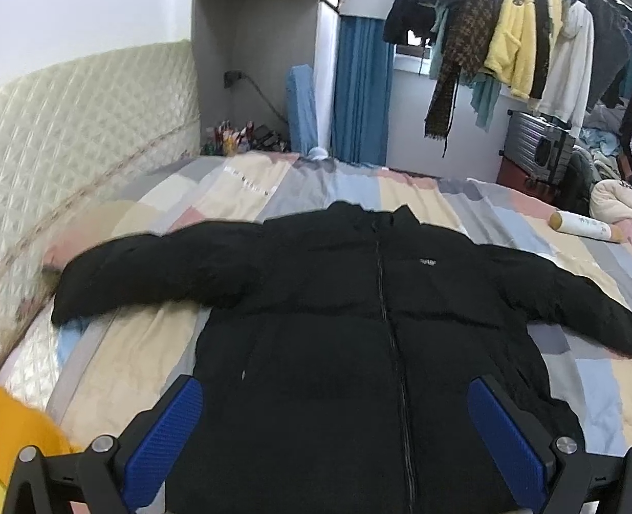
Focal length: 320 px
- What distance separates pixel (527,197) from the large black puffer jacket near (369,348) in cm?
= 103.4
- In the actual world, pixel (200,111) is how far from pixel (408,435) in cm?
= 135.3
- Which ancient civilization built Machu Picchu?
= Machu Picchu was built by the Inca in the 15th century.
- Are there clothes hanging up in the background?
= Yes, several garments are hanging at the top right.
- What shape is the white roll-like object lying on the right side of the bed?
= It is shaped like a cylinder.
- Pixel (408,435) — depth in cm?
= 31.0
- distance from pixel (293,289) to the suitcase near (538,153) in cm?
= 196.8
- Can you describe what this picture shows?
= A black padded jacket is spread out on a bed with patchwork-style bedding, with two gripper fingers in front and hanging clothes, a blue curtain and a suitcase behind.
